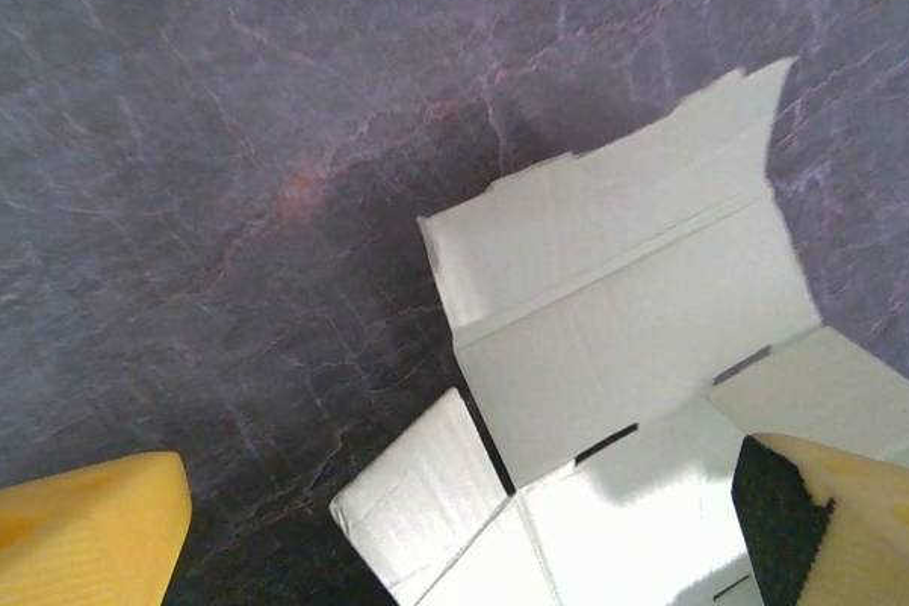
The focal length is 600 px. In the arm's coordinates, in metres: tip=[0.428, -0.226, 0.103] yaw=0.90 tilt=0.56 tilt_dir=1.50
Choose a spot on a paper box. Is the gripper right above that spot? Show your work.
Paper box: at (611, 280)
Going straight down, the gripper lands at: (324, 329)
Gap right in the image ≈ 0.061 m
Gap up in the image ≈ 0.016 m
Image right, in the arm's axes = (cos(yaw), sin(yaw)) = (cos(0.90), sin(0.90)) = (0.622, 0.783)
Image up, in the arm's axes = (-sin(yaw), cos(yaw)) = (-0.783, 0.622)
Move = gap right · image right + gap up · image up = 0.061 · (0.622, 0.783) + 0.016 · (-0.783, 0.622) = (0.025, 0.058) m
New position = tip + move = (0.428, -0.226) + (0.025, 0.058) = (0.453, -0.168) m
Length of the move = √(0.025² + 0.058²) = 0.063 m
Lined up (within 0.02 m)? 0.063 ≥ 0.02, so no
